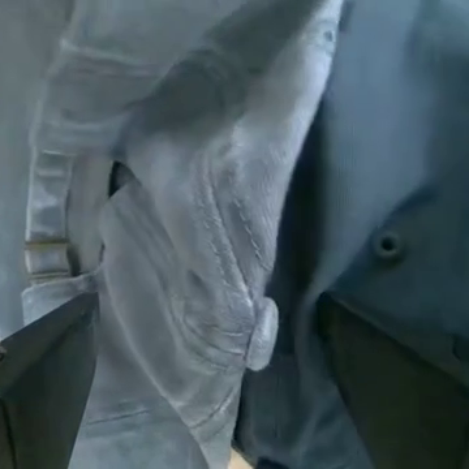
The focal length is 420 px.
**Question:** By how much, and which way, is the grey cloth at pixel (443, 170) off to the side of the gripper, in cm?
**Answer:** Something like 5.1 cm right.

